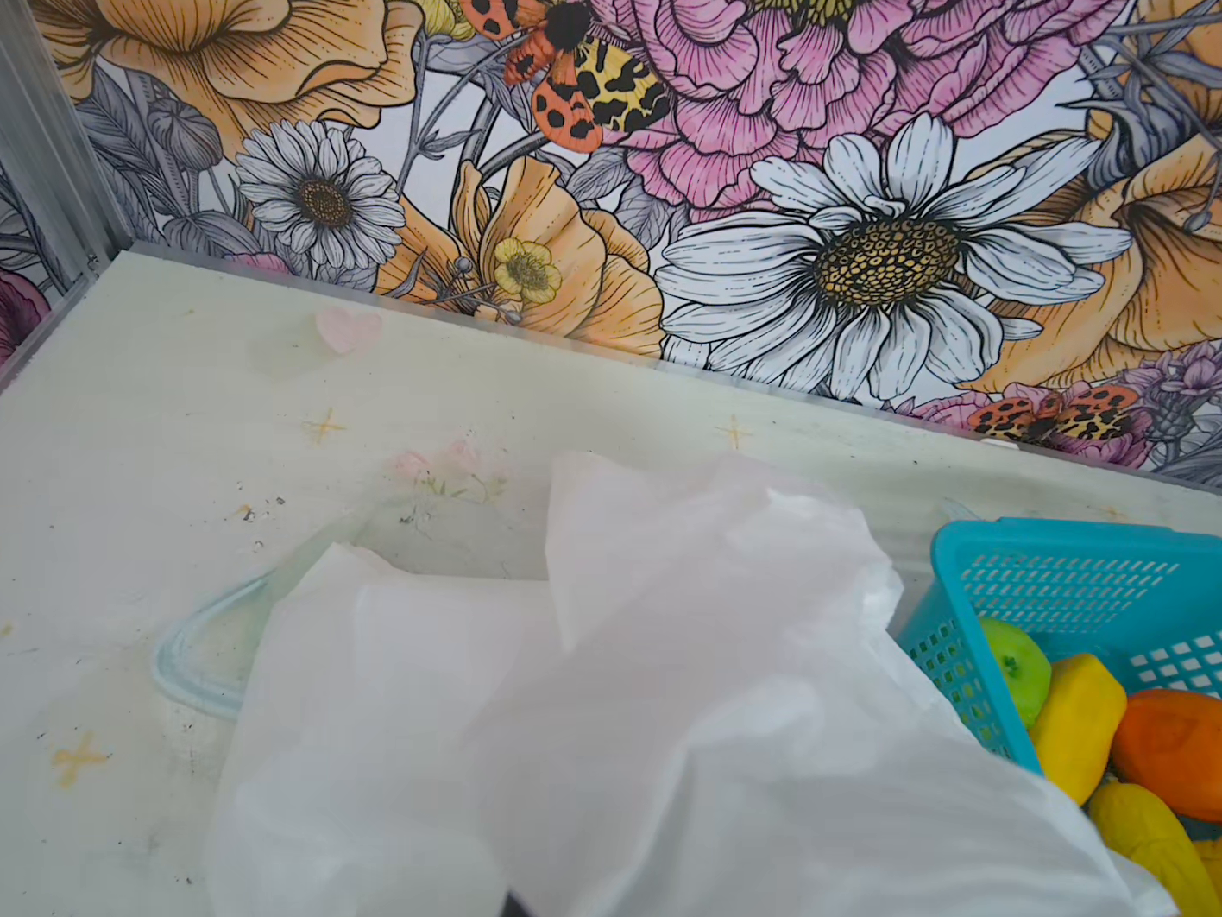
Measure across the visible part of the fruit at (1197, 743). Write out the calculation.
Physical span: about 7.0 cm
Edge pixels: (1173, 810), (1215, 698)
Apparent span = sqrt((1215 - 1173)^2 + (810 - 698)^2) = 120 px
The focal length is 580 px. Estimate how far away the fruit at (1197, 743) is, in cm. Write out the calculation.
Depth = focal length * physical span / apparent span = 580 * 7.0 / 120 = 33.8 cm
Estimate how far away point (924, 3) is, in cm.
33.6
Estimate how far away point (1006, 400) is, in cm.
56.3
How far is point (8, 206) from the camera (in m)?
0.426
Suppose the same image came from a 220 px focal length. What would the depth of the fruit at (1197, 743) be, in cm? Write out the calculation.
Depth = focal length * physical span / apparent span = 220 * 7.0 / 120 = 12.8 cm
